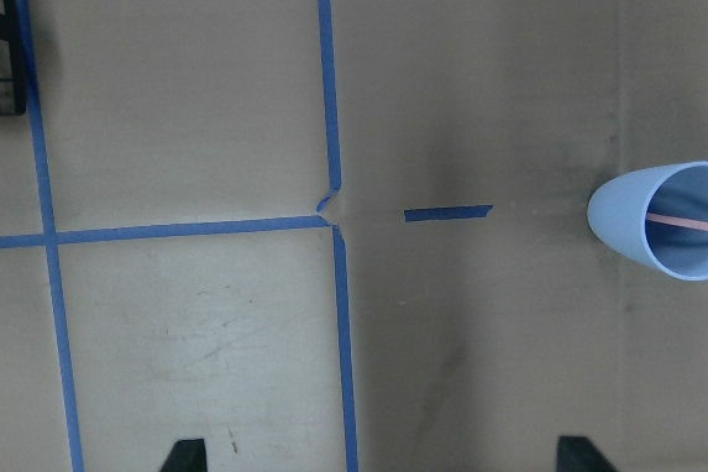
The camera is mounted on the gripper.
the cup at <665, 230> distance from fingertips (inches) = 15.4
